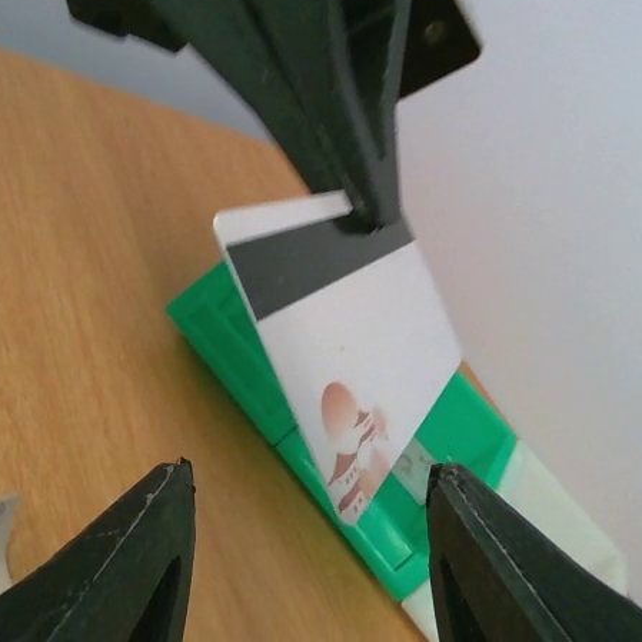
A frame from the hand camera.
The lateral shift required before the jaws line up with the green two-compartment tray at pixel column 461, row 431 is 12.8 cm right.
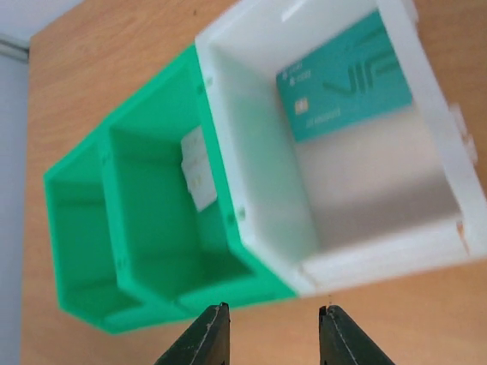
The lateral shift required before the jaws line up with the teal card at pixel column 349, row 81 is 5.1 cm right.
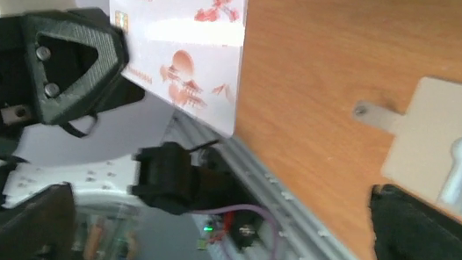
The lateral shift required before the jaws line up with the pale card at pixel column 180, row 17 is 1.6 cm left.
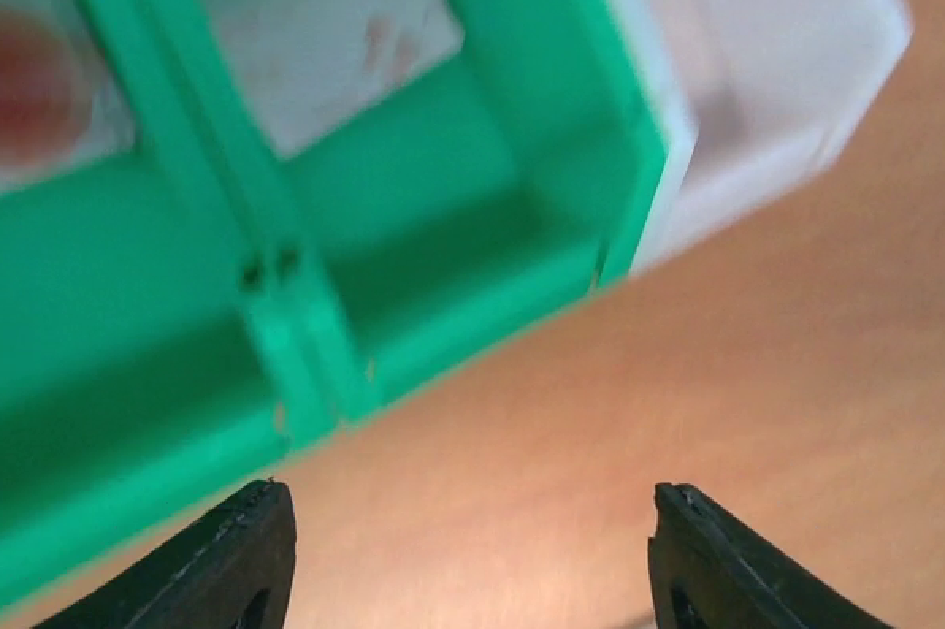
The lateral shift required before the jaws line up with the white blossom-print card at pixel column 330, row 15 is 5.3 cm left.
